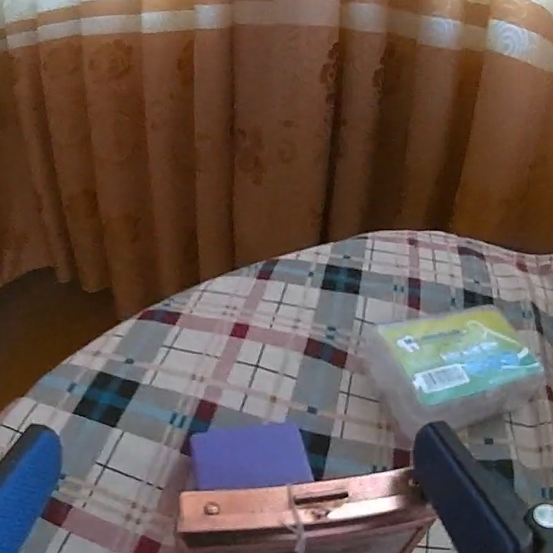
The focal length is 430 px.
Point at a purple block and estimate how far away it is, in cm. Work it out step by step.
Pixel: (248, 453)
Opposite edges: (191, 460), (306, 453)
Apparent size = sqrt((306 - 191)^2 + (460 - 453)^2) = 115 px
True size ≈ 3.9 cm
Distance = focal length * true size / apparent size = 430 * 3.9 / 115 = 14.6 cm
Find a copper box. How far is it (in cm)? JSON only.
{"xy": [295, 533], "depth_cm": 9.4}
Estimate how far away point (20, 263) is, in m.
1.078
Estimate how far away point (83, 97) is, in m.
0.707
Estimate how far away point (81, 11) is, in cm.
56.8
